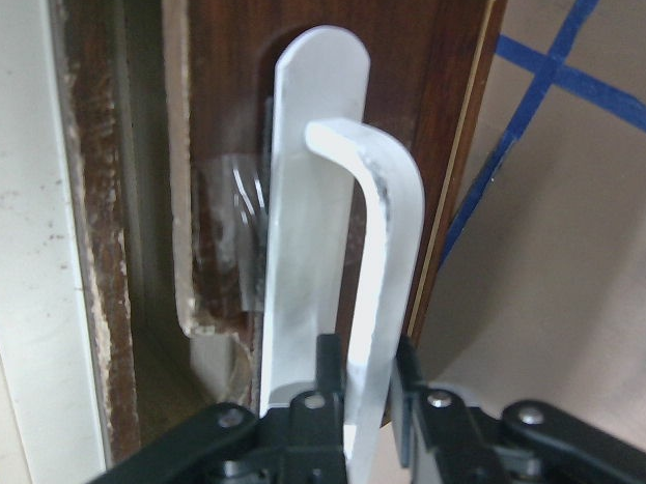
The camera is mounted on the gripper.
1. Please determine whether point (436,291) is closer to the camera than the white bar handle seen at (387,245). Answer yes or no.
no
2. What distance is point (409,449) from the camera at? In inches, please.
4.9 inches
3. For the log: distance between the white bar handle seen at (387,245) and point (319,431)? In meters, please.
0.044 meters
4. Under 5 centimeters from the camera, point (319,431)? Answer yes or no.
no
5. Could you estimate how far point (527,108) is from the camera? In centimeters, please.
24.3 centimeters
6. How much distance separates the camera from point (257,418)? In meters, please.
0.112 meters
